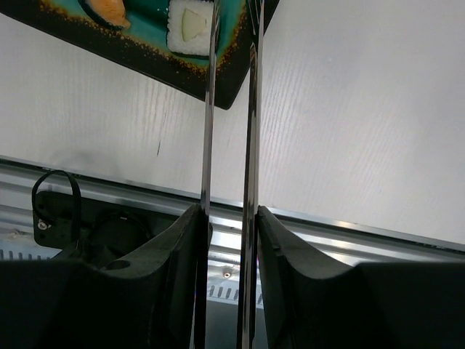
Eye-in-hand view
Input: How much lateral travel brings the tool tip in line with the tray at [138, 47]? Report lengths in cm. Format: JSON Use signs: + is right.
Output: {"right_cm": -8.1}
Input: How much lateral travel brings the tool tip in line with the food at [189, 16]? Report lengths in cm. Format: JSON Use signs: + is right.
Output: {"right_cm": -3.3}
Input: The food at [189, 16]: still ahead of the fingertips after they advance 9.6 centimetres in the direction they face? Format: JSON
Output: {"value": true}
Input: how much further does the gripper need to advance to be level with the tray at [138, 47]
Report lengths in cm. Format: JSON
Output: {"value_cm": 15.8}
